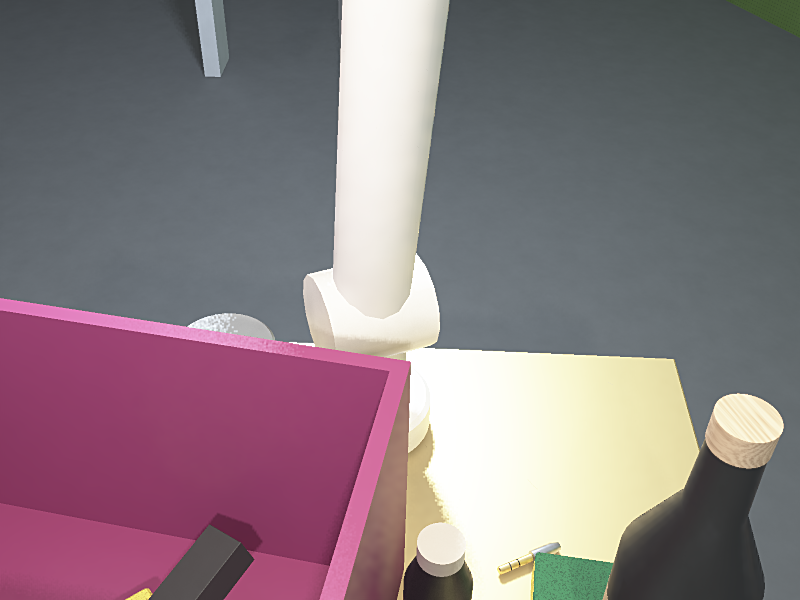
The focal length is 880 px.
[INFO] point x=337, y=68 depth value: 2.92 m
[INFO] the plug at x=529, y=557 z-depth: 0.68 m
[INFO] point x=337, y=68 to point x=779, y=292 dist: 1.58 m
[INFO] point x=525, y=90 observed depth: 2.82 m
